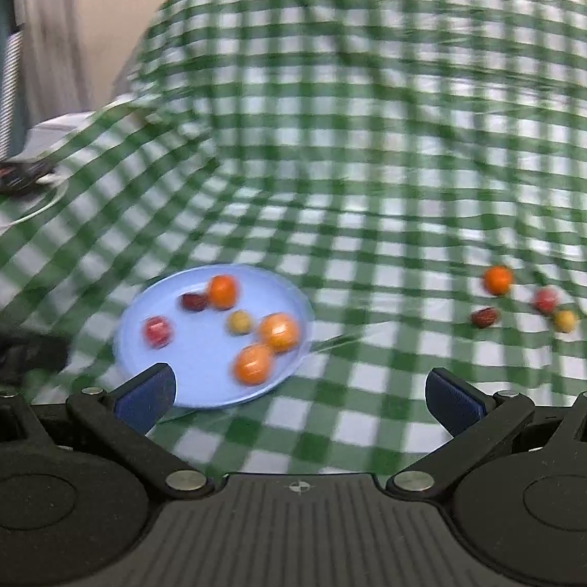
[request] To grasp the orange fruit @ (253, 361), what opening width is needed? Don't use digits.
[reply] Three centimetres
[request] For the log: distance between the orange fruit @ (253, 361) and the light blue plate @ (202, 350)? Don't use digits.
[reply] Seven centimetres
